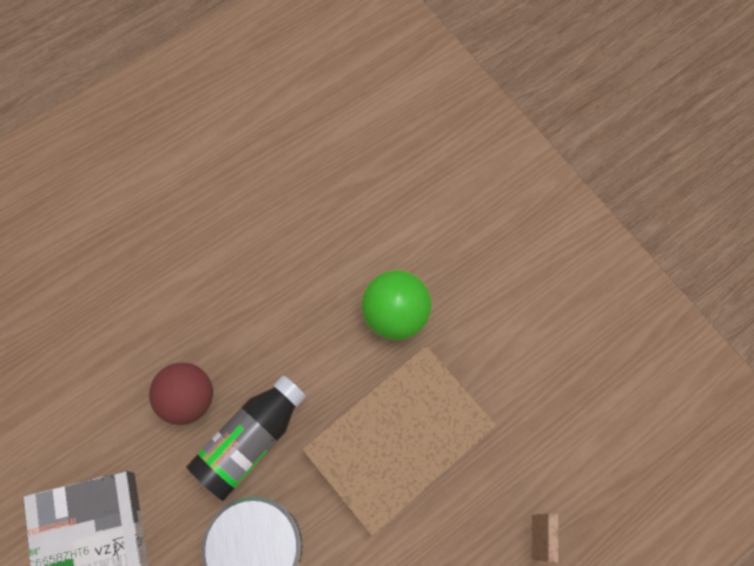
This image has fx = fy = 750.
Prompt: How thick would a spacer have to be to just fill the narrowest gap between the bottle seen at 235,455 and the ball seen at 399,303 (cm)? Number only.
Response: 8.7

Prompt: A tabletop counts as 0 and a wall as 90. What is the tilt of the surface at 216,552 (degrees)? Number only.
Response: 0

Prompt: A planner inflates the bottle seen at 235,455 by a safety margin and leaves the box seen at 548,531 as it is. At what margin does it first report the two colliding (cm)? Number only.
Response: 23.3

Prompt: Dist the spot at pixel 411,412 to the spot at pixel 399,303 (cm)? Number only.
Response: 10.3

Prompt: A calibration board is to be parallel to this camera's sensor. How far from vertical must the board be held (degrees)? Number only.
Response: 72

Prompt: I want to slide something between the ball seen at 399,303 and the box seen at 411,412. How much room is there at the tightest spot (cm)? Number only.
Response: 1.4

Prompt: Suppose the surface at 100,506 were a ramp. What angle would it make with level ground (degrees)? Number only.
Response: 0

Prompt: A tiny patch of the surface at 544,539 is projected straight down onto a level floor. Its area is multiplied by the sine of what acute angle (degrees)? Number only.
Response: 2

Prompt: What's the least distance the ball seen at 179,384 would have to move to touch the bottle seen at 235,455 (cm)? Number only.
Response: 2.1

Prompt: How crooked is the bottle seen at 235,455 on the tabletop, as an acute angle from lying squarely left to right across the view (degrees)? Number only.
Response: 49

